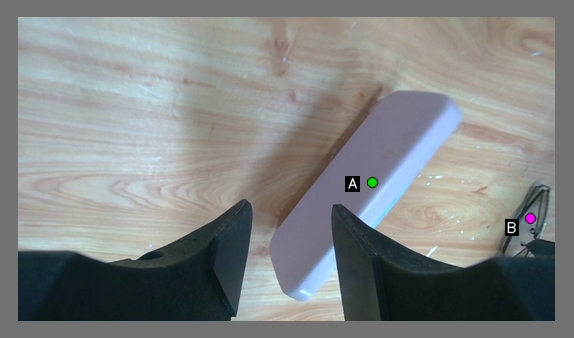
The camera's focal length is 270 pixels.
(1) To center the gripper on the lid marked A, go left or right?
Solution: right
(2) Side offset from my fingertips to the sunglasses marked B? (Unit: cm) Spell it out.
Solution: right: thirty-three centimetres
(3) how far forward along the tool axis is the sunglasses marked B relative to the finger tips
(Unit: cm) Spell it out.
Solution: twelve centimetres
